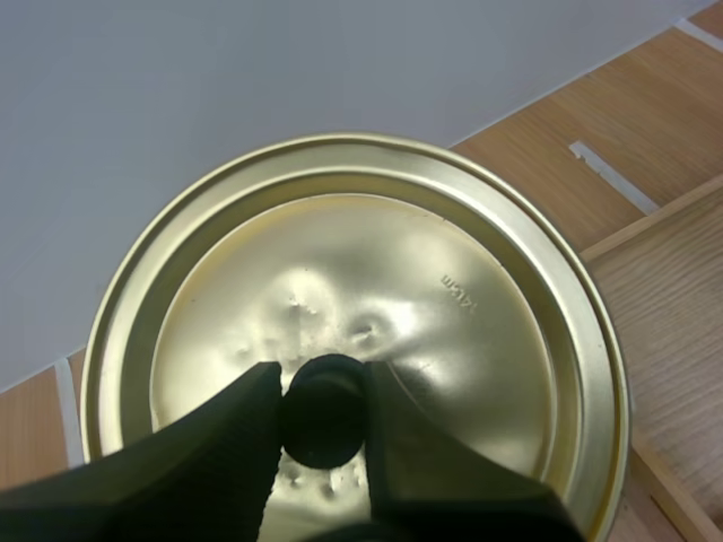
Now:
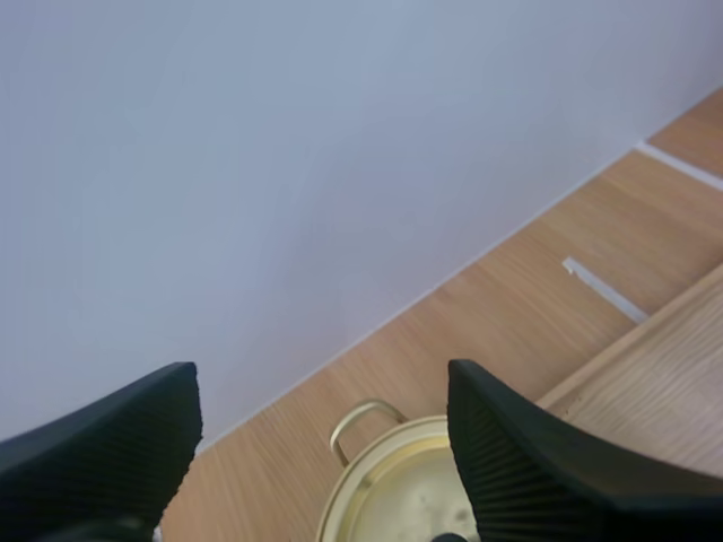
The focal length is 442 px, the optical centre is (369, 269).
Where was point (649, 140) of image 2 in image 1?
[692, 18]
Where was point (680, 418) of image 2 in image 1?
[684, 317]
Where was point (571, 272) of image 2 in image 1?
[578, 157]
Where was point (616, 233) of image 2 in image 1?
[637, 118]
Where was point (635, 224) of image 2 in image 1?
[661, 109]
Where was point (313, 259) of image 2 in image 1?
[268, 79]
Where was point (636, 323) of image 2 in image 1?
[646, 216]
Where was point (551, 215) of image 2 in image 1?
[564, 94]
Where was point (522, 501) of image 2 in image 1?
on the gripper
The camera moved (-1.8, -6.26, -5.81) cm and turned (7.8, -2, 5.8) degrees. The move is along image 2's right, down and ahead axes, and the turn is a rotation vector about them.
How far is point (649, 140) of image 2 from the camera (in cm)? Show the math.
Match in image 1: (692, 18)
Lens distortion: small
With the camera's turn undone = (692, 18) rotated by (-7.8, 2, -5.8) degrees = (670, 57)
Parallax in y = 57 − 140 = -83 px
Pixels from centre = 57 − 269 = -212 px
Depth = (focal length × move down − pixels from centre × move ahead) / parallax = (442 × (-6.26) − (-212) × (-5.81)) / (-83) = (-2766.92 − 1231.72) / (-83) = -3998.64 / (-83) = 48.2 cm
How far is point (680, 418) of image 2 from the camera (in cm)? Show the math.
Match in image 1: (684, 317)
Lens distortion: small
With the camera's turn undone = (684, 317) rotated by (-7.8, 2, -5.8) degrees = (721, 346)
Parallax in y = 346 − 418 = -72 px
Pixels from centre = 346 − 269 = 77 px
Depth = (focal length × move down − pixels from centre × move ahead) / parallax = (442 × (-6.26) − 77 × (-5.81)) / (-72) = (-2766.92 − (-447.37)) / (-72) = -2319.55 / (-72) = 32.2 cm
